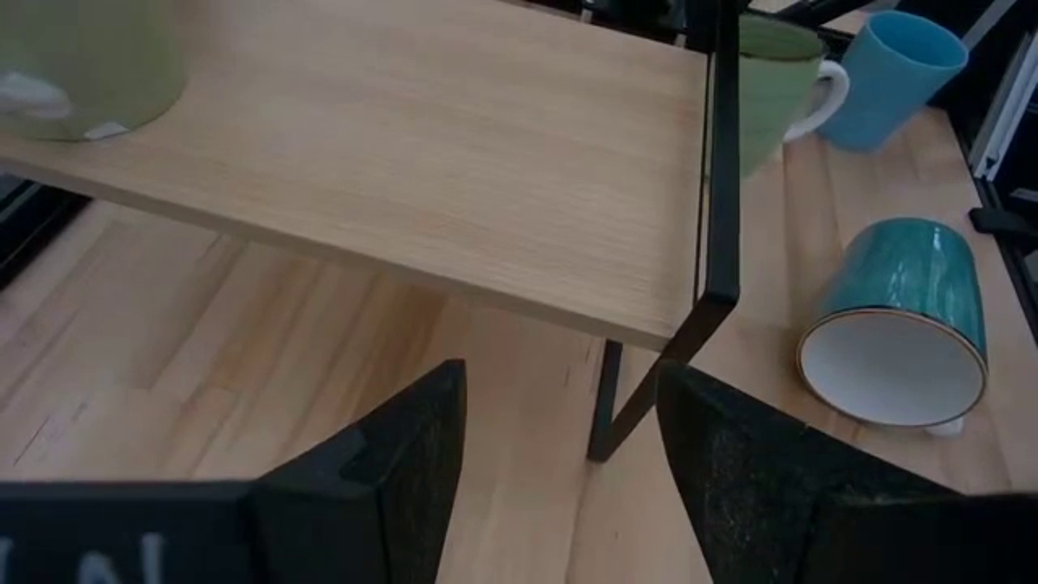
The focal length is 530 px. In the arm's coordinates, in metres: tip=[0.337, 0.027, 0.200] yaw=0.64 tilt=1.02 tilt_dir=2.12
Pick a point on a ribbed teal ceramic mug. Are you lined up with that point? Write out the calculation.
Ribbed teal ceramic mug: pixel (892, 351)
Spot straight below the gripper: (492, 577)
Gap right in the picture: about 0.233 m
Gap up in the picture: about 0.114 m
Picture right, in the arm's axes = (cos(yaw), sin(yaw)) = (cos(0.64), sin(0.64)) = (0.802, 0.597)
Picture up, in the arm's axes = (-sin(yaw), cos(yaw)) = (-0.597, 0.802)
Move = gap right * picture right + gap up * picture up = 0.233 * (0.802, 0.597) + 0.114 * (-0.597, 0.802) = (0.119, 0.231) m
New position = tip + move = (0.337, 0.027) + (0.119, 0.231) = (0.456, 0.258) m
Distance to move = sqrt(0.119^2 + 0.231^2) = 0.260 m
Lined up (within 0.02 m)? 0.260 >= 0.02, so no
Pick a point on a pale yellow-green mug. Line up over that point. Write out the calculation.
Pale yellow-green mug: pixel (91, 65)
Spot straight below the gripper: (492, 577)
Gap right in the picture: about -0.165 m
Gap up in the picture: about 0.130 m
Picture right, in the arm's axes = (cos(yaw), sin(yaw)) = (cos(0.64), sin(0.64)) = (0.802, 0.597)
Picture up, in the arm's axes = (-sin(yaw), cos(yaw)) = (-0.597, 0.802)
Move = gap right * picture right + gap up * picture up = -0.165 * (0.802, 0.597) + 0.130 * (-0.597, 0.802) = (-0.210, 0.006) m
New position = tip + move = (0.337, 0.027) + (-0.210, 0.006) = (0.127, 0.033) m
Distance to move = sqrt((-0.210)^2 + 0.006^2) = 0.210 m
Lined up to begin with (within 0.02 m)? 0.210 >= 0.02, so no
